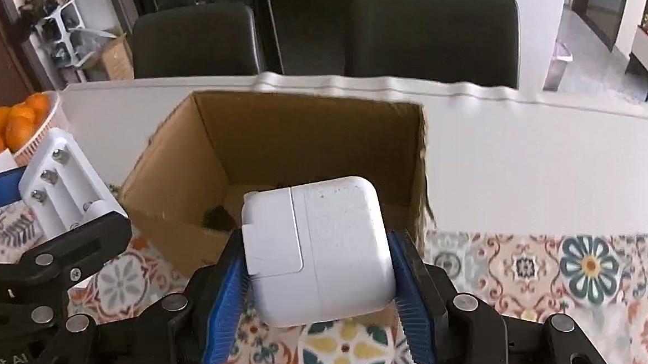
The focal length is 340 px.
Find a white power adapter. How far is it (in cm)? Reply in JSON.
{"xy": [318, 254], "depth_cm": 9.4}
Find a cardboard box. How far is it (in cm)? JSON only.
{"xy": [222, 146], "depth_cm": 38.3}
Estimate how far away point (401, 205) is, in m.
0.376
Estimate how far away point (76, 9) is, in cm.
152.4
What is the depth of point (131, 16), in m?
1.607
